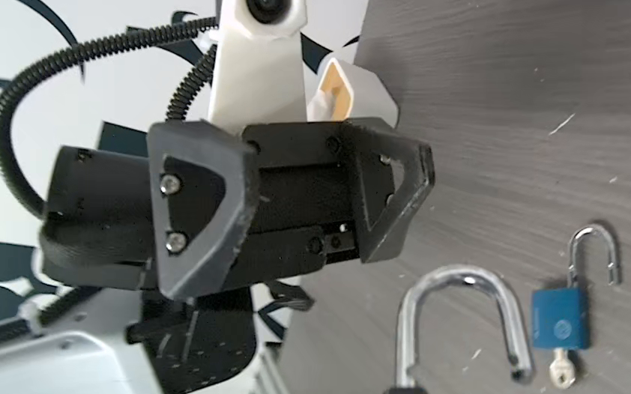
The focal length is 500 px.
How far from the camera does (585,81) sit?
1.049 ft

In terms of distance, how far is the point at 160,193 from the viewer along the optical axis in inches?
8.89

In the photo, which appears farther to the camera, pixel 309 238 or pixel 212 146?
pixel 309 238

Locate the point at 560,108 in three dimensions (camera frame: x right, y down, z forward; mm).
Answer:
(177, -60, 338)

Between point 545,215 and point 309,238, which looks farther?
point 545,215

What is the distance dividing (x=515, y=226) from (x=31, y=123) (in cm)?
59.8

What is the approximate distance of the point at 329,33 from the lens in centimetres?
78.1

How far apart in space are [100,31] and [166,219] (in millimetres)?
552

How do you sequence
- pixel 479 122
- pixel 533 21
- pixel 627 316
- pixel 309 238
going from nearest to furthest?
pixel 309 238
pixel 627 316
pixel 533 21
pixel 479 122

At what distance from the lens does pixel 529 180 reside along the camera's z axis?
354mm

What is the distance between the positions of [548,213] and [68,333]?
31.0 cm

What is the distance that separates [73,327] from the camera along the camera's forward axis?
33.2cm

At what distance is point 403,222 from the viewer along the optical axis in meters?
0.21

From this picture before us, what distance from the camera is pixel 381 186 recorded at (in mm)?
232

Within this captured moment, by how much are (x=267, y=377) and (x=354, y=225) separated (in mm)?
575

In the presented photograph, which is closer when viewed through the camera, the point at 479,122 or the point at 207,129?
the point at 207,129

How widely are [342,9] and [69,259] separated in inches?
23.75

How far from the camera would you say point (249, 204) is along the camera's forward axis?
6.74 inches

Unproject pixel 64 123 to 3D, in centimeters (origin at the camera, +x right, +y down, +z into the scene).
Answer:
(-30.5, -9.0, 70.0)

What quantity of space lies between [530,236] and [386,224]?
176 millimetres

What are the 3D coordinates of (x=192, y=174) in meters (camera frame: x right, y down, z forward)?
(-0.048, -0.009, 0.222)

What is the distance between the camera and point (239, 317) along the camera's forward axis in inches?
12.90

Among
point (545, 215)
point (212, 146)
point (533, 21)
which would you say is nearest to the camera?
point (212, 146)
